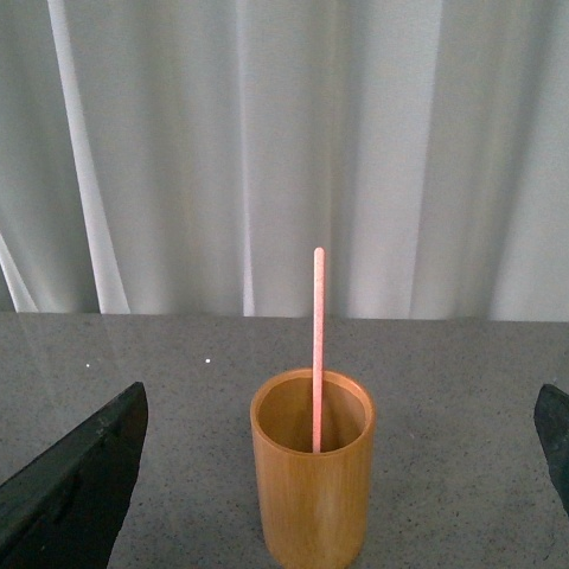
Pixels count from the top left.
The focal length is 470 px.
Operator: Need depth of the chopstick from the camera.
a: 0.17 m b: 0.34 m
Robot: b
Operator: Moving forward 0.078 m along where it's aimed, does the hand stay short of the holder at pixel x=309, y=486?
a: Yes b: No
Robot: a
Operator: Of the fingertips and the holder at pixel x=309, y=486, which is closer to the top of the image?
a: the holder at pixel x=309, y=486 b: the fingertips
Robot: b
